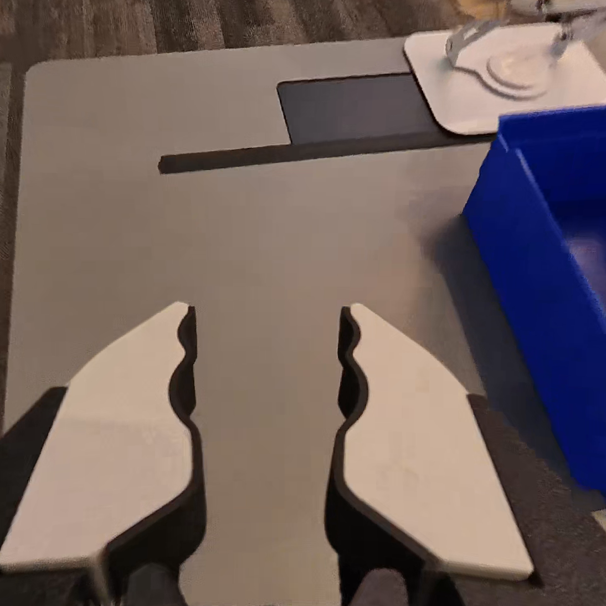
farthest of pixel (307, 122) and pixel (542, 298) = pixel (307, 122)
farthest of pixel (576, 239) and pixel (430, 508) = pixel (576, 239)
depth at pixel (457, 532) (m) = 0.066
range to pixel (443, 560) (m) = 0.061
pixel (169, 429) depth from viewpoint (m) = 0.079
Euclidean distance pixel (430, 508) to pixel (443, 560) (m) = 0.009
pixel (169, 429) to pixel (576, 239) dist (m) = 0.480
